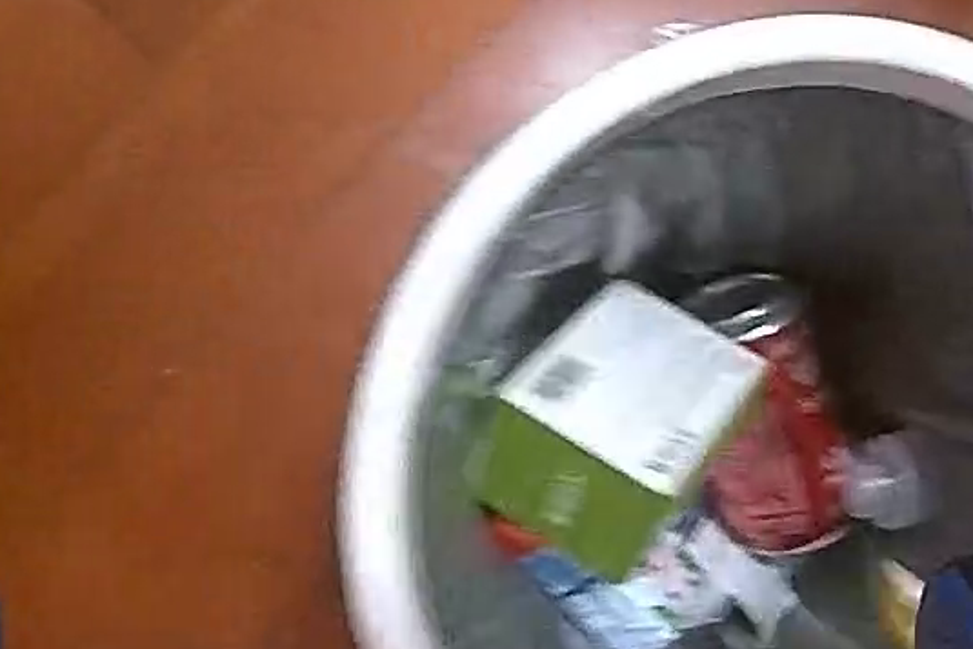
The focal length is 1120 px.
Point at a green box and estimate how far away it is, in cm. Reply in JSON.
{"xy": [608, 426], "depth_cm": 38.4}
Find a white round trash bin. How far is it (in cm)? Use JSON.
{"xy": [972, 237], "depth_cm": 31.0}
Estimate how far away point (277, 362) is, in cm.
55.0
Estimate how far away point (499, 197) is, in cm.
27.1
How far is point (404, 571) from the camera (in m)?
0.264
